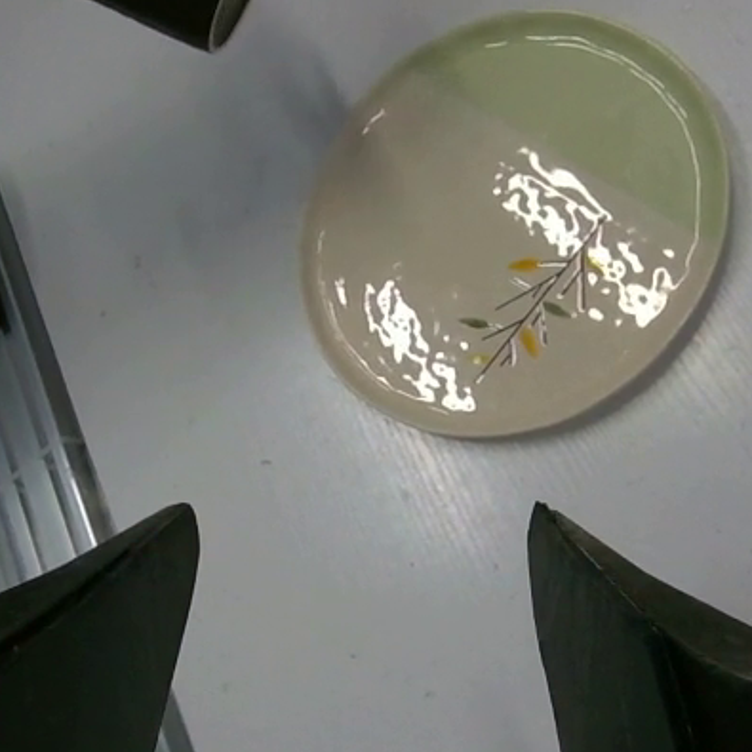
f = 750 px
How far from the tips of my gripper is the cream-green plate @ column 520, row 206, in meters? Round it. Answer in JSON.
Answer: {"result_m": 0.26}
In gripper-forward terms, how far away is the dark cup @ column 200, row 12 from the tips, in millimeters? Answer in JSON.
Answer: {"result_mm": 239}
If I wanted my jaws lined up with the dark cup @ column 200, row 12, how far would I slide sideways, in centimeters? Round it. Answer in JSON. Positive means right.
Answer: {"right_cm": -7}
